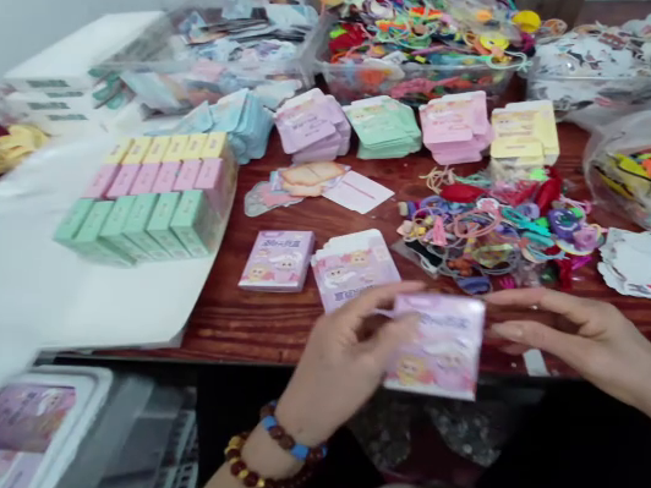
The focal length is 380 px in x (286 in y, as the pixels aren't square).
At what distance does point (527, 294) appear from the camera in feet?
0.942

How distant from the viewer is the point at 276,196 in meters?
0.544

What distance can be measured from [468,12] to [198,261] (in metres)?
0.592

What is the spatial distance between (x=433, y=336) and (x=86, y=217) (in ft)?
1.273

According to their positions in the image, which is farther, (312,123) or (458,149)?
(312,123)

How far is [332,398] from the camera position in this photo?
0.865ft

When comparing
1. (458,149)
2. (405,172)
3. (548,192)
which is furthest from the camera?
(405,172)

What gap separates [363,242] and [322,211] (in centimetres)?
9.0

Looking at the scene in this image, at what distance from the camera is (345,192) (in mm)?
527

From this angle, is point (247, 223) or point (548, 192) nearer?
point (548, 192)

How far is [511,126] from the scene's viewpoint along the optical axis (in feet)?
1.593

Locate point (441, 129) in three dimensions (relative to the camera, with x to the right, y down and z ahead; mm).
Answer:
(154, -202, 474)

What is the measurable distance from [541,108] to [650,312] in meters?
0.369

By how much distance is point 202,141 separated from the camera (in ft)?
1.669

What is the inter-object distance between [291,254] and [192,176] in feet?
0.558

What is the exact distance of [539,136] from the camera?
1.510 feet

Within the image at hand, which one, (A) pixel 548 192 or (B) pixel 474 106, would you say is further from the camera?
(B) pixel 474 106

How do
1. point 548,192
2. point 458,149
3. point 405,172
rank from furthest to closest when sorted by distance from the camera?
point 405,172
point 458,149
point 548,192

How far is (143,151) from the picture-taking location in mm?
503

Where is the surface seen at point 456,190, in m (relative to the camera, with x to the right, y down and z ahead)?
(0.156, -0.083, 0.438)

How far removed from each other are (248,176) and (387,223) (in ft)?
0.792

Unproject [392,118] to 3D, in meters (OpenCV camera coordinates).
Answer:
(0.096, -0.244, 0.526)

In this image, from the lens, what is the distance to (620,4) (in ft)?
2.157
